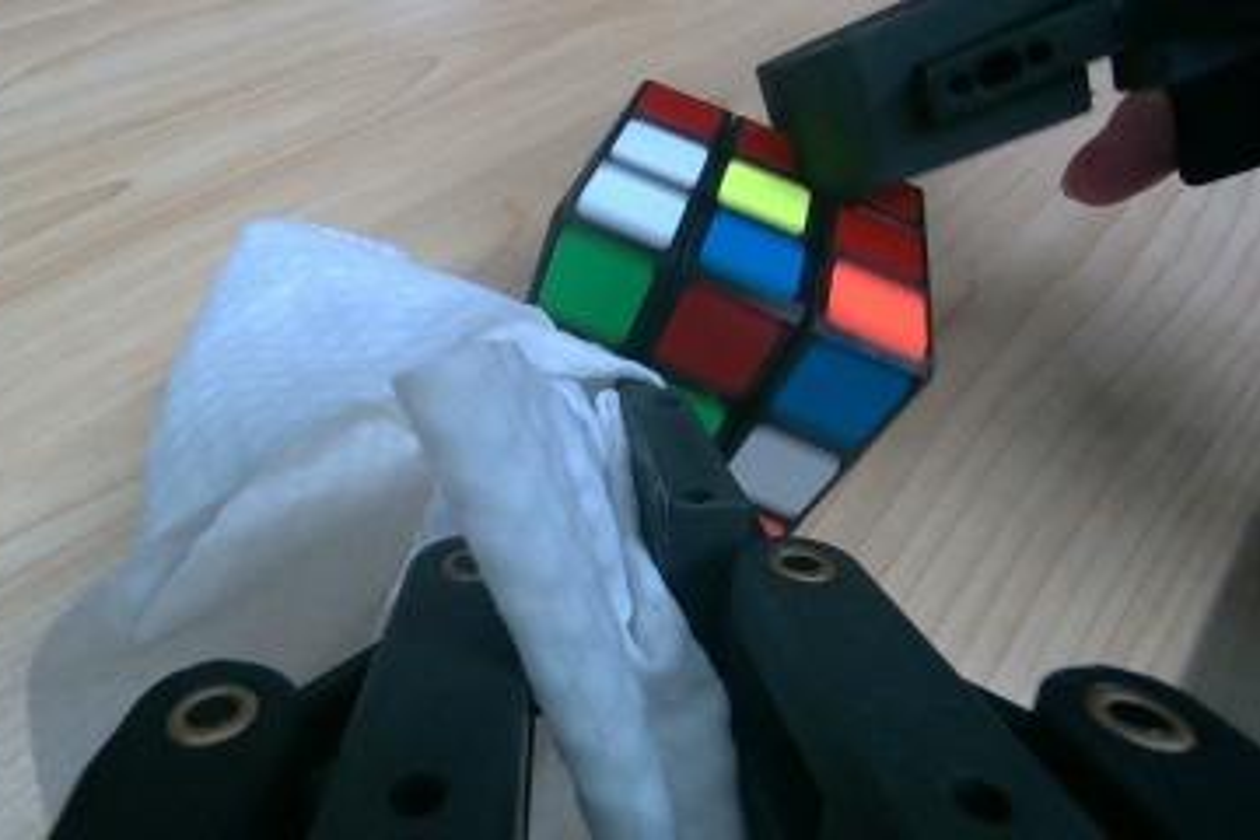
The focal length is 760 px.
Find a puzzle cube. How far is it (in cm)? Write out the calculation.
Pixel: (747, 281)
Opposite edges: (605, 140), (897, 408)
Apparent size = sqrt((897 - 605)^2 + (408 - 140)^2) = 396 px
Real size ≈ 5.9 cm
Depth = focal length * real size / apparent size = 760 * 5.9 / 396 = 11.3 cm
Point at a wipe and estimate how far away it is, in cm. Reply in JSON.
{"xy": [295, 498], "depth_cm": 9.7}
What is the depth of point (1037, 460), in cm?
18.1
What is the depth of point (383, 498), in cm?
9.7
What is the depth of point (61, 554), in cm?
13.1
